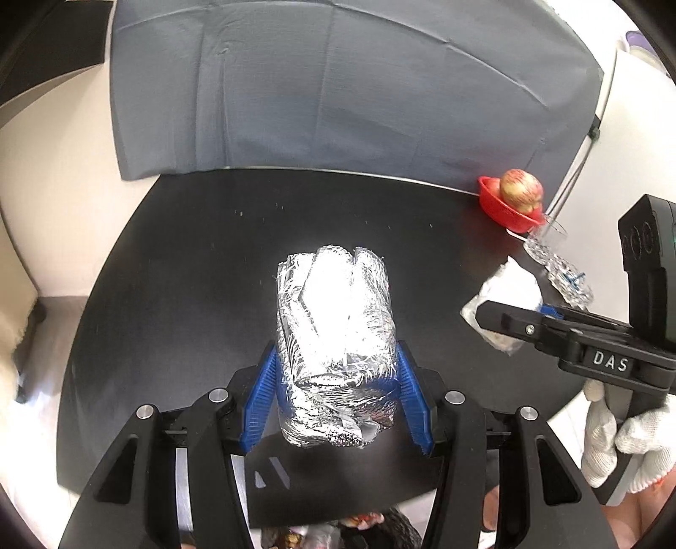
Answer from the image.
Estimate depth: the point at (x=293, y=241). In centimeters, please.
around 30.1 cm
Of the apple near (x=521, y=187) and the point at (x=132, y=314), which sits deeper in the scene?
the apple near (x=521, y=187)
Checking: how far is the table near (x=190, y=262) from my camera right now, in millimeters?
around 248 mm
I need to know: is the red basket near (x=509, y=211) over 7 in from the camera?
yes
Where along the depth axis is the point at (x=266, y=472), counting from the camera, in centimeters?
around 13.5 cm
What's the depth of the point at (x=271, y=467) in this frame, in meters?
around 0.138 m
